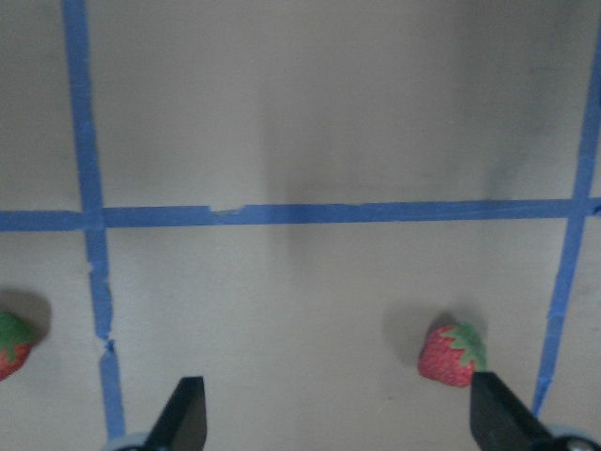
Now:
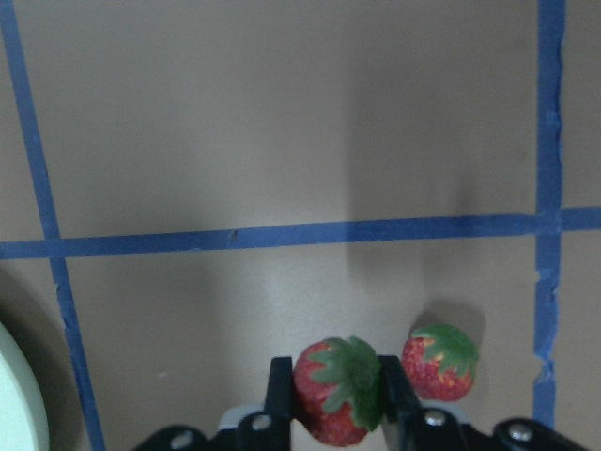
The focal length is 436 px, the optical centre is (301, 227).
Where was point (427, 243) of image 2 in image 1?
out of view
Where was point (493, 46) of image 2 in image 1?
[25, 53]
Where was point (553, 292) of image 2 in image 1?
[105, 281]
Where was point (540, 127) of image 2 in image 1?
[76, 133]
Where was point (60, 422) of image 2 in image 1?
out of view
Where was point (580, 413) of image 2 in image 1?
[142, 385]
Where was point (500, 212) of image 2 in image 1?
[49, 209]
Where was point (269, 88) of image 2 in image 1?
out of view
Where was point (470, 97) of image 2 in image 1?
[8, 99]
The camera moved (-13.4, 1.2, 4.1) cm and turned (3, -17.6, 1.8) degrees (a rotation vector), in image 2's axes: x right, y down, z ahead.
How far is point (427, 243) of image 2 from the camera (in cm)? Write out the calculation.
Match in image 1: out of view, so can't triangulate
Depth by eye ~ 19.2 cm
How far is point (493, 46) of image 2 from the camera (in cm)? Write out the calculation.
Match in image 1: (25, 53)
Lens distortion: small
Corrected for the turn = (25, 53) rotated by (-3, 17.6, -1.8) degrees = (185, 105)
Shift in x = 185 - 493 = -308 px
Pixels from centre = 185 - 301 = -116 px
Depth = (focal length * move right - pixels from centre * move ahead) / shift = (436 * (-13.4) - (-116) * 4.1) / (-308) = (-5842.4 - (-475.6)) / (-308) = -5366.8 / (-308) = 17.4 cm
